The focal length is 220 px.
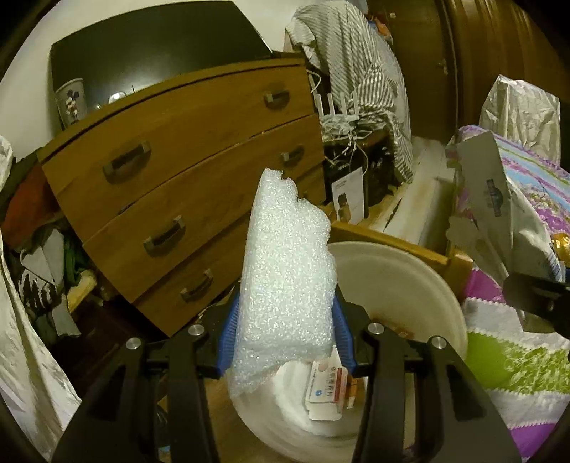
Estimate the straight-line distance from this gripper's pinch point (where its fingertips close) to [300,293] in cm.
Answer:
3.9

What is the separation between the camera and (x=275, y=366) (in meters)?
0.078

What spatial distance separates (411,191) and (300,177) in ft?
3.064

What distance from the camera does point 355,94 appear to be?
3.269ft

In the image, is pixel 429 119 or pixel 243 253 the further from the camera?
pixel 429 119

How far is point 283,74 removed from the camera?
0.520 metres

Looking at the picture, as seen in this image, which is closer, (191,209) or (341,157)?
(191,209)

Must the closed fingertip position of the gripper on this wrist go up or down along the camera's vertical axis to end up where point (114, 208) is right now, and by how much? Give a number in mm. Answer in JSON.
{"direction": "up", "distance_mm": 88}

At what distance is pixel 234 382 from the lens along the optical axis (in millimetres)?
71

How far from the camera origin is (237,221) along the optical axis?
581 millimetres

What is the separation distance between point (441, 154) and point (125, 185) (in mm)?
2352

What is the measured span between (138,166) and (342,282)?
0.417 meters

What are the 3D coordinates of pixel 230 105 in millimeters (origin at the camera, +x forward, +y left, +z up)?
(445, 136, 312)

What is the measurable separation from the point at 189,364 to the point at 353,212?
3.439ft

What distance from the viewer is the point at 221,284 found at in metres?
0.604

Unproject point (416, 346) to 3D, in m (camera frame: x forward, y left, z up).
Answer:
(0.066, -0.050, -0.043)

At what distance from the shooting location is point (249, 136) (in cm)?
51.7

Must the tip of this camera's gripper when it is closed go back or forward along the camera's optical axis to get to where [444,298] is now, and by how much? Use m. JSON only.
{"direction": "forward", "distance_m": 0.049}

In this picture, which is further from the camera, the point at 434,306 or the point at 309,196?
the point at 309,196

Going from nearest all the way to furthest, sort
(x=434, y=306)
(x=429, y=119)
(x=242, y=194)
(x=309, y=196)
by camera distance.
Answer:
(x=434, y=306)
(x=242, y=194)
(x=309, y=196)
(x=429, y=119)

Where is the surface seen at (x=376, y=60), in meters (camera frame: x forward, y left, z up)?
(0.916, -0.540, 1.059)

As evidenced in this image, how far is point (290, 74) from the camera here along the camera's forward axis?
53.8 centimetres

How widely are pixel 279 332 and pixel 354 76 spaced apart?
4.445 feet

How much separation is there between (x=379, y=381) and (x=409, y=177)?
154.8cm

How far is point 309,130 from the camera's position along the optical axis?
672mm

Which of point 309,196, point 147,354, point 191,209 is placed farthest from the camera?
point 309,196

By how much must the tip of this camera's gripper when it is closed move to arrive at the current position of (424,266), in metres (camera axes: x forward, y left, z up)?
(0.076, -0.153, 0.000)
